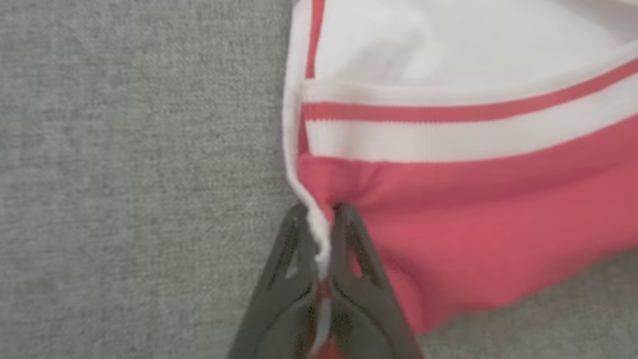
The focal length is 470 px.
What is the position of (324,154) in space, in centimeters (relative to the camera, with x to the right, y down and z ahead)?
(0.1, -0.6, 10.3)

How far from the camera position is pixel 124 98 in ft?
0.34

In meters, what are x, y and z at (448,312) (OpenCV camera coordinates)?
(0.028, 0.029, 0.102)

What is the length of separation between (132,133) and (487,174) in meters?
0.08

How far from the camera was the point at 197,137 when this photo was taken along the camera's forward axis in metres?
0.10

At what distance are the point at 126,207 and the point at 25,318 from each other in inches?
1.14

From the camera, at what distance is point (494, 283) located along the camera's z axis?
0.10 meters

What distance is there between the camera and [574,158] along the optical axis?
0.11 meters

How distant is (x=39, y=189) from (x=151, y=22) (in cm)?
4.6

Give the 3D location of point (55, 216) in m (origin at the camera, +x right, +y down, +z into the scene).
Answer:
(-0.055, 0.008, 0.097)

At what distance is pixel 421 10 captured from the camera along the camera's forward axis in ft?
0.36

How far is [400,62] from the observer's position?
10.9 cm

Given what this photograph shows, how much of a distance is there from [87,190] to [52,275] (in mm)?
18

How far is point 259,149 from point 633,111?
0.308 ft

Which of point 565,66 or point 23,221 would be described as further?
point 565,66

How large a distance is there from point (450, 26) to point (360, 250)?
2.40 inches

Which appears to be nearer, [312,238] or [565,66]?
[312,238]

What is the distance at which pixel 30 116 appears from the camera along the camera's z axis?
0.10 m

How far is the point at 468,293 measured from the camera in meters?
0.10

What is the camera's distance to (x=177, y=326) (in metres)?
0.10
